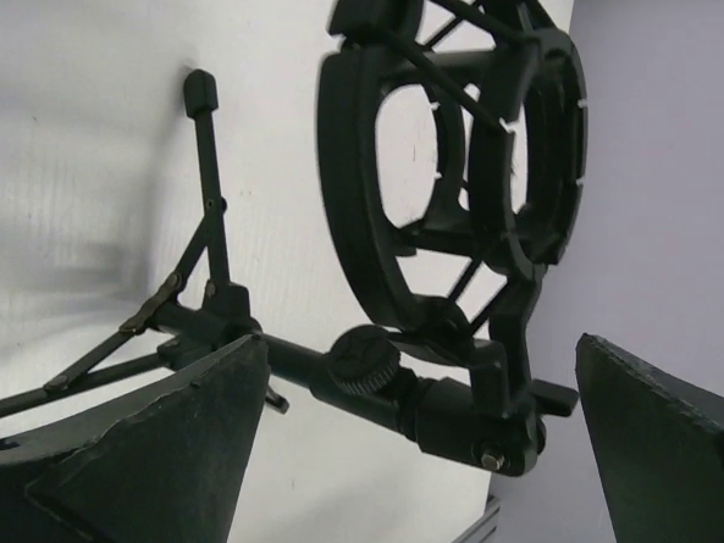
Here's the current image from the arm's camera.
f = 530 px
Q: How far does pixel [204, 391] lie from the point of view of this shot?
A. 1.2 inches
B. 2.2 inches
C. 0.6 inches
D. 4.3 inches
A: D
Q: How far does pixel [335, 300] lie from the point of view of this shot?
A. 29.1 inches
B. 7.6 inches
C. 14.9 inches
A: C
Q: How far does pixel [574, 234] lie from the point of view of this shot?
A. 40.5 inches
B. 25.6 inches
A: B
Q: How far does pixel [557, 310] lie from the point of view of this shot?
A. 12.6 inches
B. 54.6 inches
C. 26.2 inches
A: C
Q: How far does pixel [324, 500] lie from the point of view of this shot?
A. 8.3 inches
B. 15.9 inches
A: B
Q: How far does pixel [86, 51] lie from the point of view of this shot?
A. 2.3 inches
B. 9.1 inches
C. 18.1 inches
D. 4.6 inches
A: B
